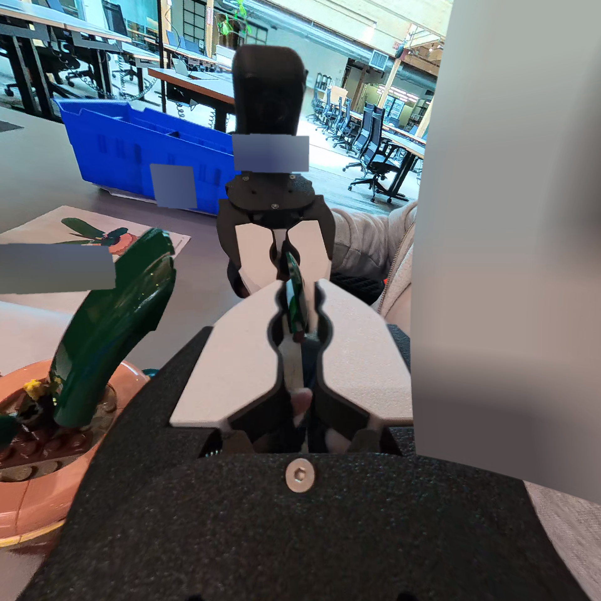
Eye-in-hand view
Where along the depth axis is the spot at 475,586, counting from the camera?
1.5 in, roughly.

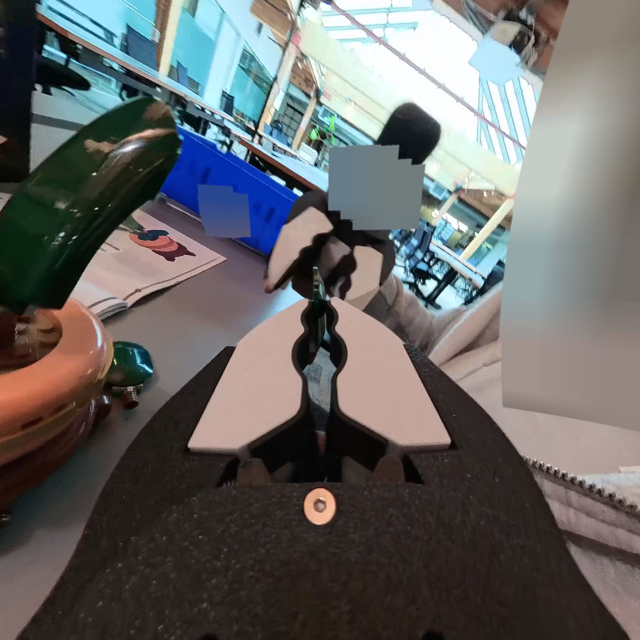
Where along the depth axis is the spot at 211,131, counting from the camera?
162.1 in, roughly.

